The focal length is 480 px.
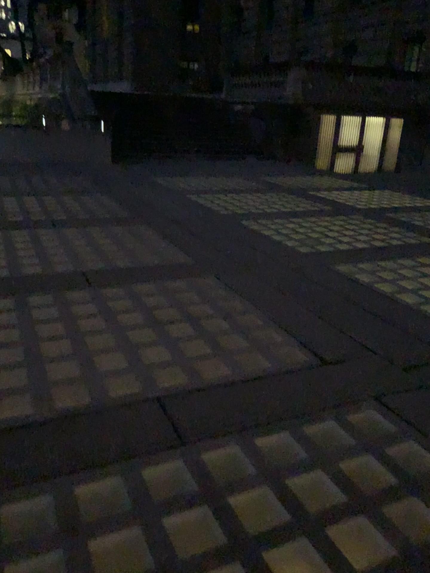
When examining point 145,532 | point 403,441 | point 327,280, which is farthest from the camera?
point 327,280

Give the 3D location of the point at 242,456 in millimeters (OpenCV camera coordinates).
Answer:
(123, 782, 2115)

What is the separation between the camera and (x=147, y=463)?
2051 millimetres

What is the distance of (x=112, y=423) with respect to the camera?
2.29 metres

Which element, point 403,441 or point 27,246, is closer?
point 403,441

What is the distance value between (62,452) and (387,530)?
1.35 meters

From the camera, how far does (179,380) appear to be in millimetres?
2707

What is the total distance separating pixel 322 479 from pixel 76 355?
1.60 metres

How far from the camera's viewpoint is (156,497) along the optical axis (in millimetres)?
1881

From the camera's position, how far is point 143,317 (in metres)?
3.46

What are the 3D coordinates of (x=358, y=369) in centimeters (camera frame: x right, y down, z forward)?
(88, 55, 293)

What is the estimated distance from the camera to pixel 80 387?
257cm

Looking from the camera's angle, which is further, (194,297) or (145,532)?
(194,297)

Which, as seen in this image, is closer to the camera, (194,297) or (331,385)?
(331,385)

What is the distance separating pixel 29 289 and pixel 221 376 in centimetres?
191

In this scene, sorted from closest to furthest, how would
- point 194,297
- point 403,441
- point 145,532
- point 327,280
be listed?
point 145,532, point 403,441, point 194,297, point 327,280

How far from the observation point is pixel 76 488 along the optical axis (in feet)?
6.16

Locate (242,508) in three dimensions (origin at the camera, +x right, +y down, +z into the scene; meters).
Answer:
(0.11, 0.88, 1.85)

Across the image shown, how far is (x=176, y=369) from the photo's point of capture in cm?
283

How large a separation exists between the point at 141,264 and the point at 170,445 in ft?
8.63

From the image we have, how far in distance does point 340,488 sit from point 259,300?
2.09 m

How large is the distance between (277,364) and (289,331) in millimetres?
524

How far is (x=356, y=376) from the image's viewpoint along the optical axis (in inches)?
112
